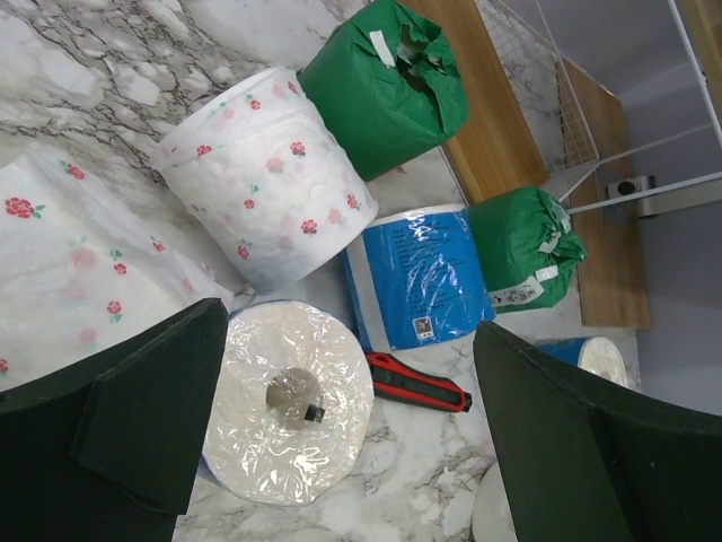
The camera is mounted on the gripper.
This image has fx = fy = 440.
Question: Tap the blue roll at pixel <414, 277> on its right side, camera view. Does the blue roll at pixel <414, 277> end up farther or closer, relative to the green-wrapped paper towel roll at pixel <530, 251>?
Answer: farther

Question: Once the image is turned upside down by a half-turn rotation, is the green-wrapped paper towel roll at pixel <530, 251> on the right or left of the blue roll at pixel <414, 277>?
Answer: left

